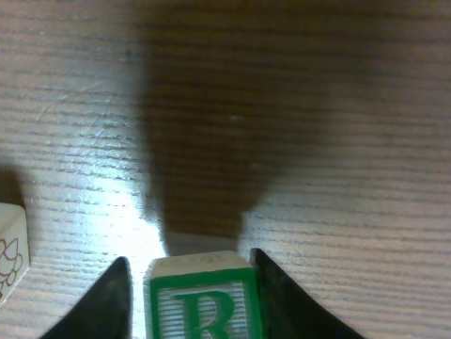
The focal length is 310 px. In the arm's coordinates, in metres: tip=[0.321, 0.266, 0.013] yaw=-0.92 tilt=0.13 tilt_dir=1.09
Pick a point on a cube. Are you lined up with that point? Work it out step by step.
Cube: at (205, 306)
Where the gripper would land: (181, 280)
Offset right in the picture ≈ 0.007 m
Offset up in the picture ≈ 0.004 m
Picture right, in the arm's axes = (cos(yaw), sin(yaw)) = (cos(-0.92), sin(-0.92)) = (0.606, -0.796)
Picture up, in the arm's axes = (-sin(yaw), cos(yaw)) = (0.796, 0.606)
Move = offset right * picture right + offset up * picture up = 0.007 * (0.606, -0.796) + 0.004 * (0.796, 0.606) = (0.007, -0.003) m
Goal = tip + move = (0.321, 0.266) + (0.007, -0.003) = (0.328, 0.263) m
Distance to move = sqrt(0.007^2 + (-0.003)^2) = 0.008 m
Lined up (within 0.02 m)? 0.008 < 0.02, so yes
